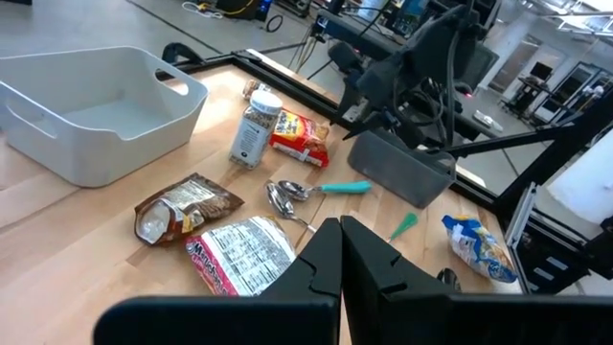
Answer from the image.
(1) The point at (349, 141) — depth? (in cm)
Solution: 68.6 cm
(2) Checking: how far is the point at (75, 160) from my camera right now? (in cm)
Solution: 29.6 cm
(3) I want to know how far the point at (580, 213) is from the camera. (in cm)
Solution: 346.2 cm
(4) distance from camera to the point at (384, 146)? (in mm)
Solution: 559 mm
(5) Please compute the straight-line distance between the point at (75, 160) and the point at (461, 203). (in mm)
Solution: 683 mm
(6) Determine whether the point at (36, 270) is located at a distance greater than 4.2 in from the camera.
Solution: Yes
